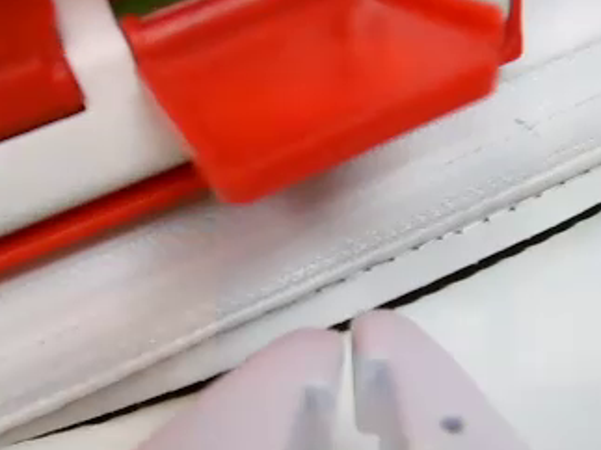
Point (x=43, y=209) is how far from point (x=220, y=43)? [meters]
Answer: 0.027 m.
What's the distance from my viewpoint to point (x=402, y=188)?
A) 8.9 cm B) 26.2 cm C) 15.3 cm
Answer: A
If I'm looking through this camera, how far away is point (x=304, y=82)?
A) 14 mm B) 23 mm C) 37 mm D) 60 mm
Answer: D
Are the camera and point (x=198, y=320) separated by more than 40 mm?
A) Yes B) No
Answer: A
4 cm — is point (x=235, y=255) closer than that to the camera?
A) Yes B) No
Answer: B
